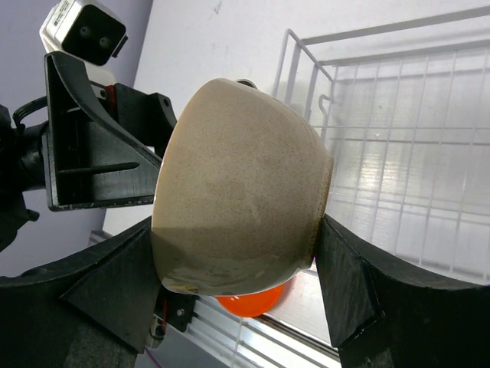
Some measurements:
[INFO] the beige bowl_width (inches): 2.7
[INFO] the dish rack seen at <393, 96> observed depth (inches): 15.4
[INFO] the beige bowl seen at <243, 179> to the dish rack seen at <393, 96> dist (inches): 13.8
